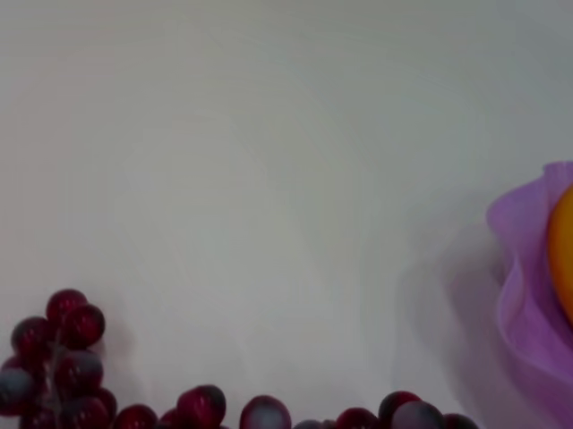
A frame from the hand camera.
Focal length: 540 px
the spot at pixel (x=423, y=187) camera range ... 0.38 meters.
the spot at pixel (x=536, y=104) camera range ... 0.48 meters.
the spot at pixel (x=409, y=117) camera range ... 0.43 meters.
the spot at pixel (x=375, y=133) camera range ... 0.41 meters.
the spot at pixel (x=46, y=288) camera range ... 0.28 meters.
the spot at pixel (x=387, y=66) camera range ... 0.48 meters.
